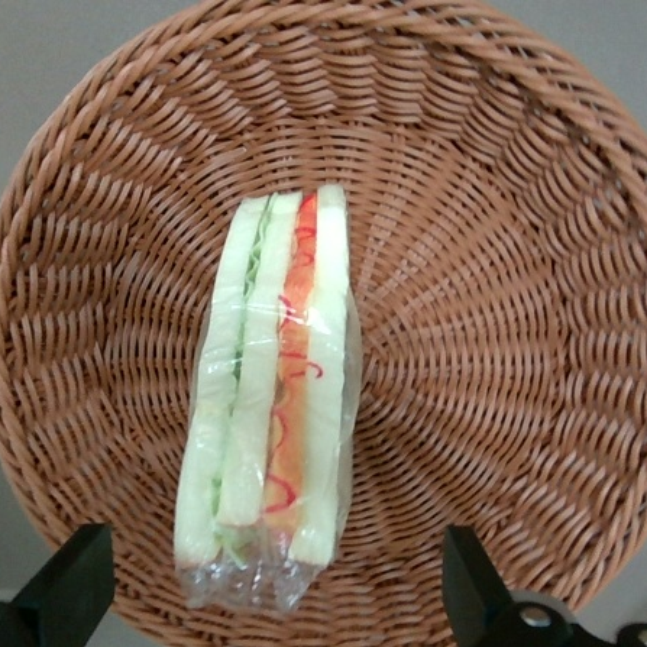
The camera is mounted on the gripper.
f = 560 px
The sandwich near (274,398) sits 1.7 inches from the gripper's fingertips.
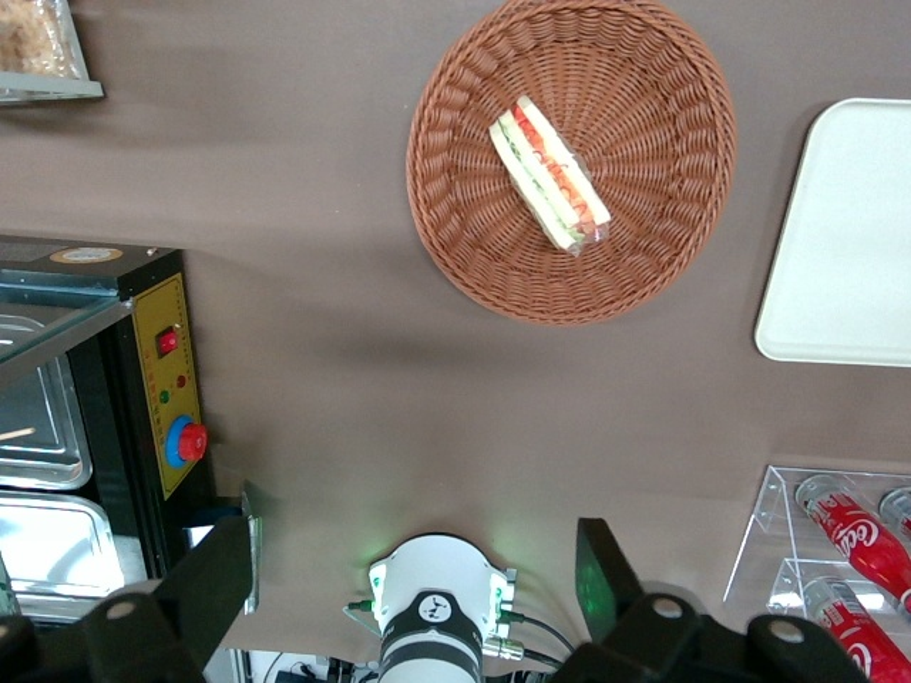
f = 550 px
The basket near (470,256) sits 16.7 inches from the gripper's fingertips.
